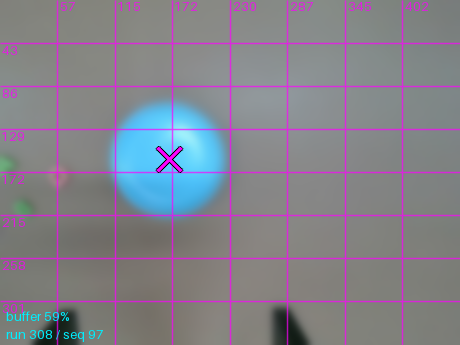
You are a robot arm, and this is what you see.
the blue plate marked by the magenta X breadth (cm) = 19.8
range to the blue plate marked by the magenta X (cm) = 59.6
